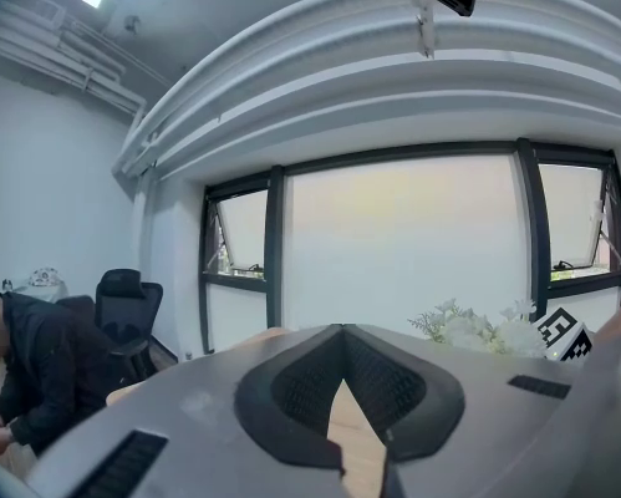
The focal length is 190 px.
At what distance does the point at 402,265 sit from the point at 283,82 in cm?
117.3

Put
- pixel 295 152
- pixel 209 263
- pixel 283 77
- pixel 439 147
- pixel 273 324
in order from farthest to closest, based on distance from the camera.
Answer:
pixel 209 263 > pixel 273 324 > pixel 295 152 > pixel 439 147 > pixel 283 77

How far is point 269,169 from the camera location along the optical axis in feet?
4.481

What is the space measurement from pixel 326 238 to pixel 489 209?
3.305ft

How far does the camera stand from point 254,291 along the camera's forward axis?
1459mm

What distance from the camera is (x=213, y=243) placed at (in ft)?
5.846

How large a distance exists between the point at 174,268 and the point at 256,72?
157.5 cm

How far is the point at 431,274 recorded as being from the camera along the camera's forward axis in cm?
91.6

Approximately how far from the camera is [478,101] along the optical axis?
508 millimetres

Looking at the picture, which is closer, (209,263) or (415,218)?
(415,218)

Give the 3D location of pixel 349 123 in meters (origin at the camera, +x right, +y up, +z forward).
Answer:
(0.179, 0.627, 0.810)

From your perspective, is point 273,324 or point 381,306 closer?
point 381,306

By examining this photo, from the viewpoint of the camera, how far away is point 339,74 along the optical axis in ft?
2.299

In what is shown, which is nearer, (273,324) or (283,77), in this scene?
(283,77)

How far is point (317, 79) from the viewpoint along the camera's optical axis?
74.6 centimetres

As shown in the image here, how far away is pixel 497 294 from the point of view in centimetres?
73.1

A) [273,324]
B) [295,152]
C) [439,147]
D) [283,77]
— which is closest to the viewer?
[283,77]

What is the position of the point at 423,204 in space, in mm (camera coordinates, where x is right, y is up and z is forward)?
(645, 250, 938)

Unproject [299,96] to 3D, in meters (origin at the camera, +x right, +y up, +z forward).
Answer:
(-0.088, 0.852, 0.875)

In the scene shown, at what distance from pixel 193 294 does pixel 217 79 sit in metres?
1.686

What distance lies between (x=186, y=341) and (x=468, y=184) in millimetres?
2478

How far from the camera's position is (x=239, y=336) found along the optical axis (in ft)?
5.049

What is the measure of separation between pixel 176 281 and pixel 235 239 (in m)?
0.651
